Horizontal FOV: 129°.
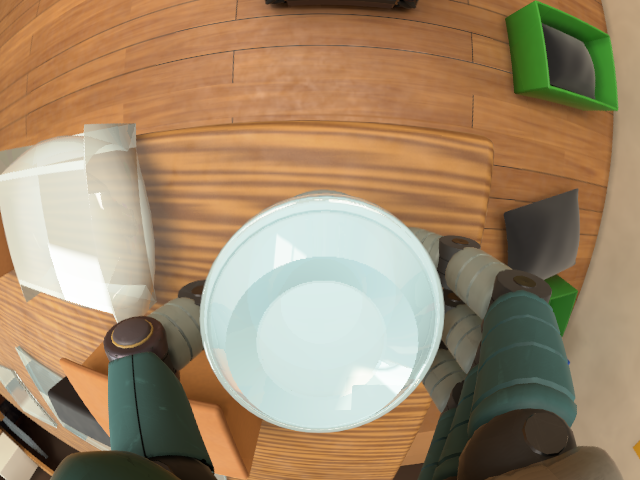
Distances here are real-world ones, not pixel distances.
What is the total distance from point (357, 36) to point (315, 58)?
0.17 meters

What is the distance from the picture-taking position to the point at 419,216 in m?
0.27

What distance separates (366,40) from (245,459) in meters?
1.14

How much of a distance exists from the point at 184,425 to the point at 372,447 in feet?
1.58

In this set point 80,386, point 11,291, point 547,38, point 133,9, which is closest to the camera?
point 80,386

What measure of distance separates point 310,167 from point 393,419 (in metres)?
0.40

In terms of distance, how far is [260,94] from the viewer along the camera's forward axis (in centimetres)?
89.3

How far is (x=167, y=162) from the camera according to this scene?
10.22 inches

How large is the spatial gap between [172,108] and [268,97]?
0.39 meters

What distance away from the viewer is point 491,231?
102.5cm

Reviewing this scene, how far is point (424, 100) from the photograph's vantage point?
87.4 centimetres

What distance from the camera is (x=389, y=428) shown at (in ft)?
1.28

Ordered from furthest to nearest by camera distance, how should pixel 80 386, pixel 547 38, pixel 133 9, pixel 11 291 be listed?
pixel 133 9, pixel 547 38, pixel 11 291, pixel 80 386

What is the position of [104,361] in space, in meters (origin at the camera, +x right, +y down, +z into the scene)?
(-0.276, 0.155, 0.265)

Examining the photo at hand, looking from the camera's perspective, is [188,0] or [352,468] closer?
[352,468]

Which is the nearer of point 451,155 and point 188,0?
point 451,155

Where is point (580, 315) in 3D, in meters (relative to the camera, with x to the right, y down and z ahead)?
(1.470, 0.426, 1.079)

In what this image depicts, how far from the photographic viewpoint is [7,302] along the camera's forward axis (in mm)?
370

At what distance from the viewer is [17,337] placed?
412 millimetres

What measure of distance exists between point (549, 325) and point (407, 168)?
20.7 centimetres

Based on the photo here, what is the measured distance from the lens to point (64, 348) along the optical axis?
0.39 m

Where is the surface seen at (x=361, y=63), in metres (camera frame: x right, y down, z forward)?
(0.143, -0.610, 0.842)

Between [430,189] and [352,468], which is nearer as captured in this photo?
[430,189]
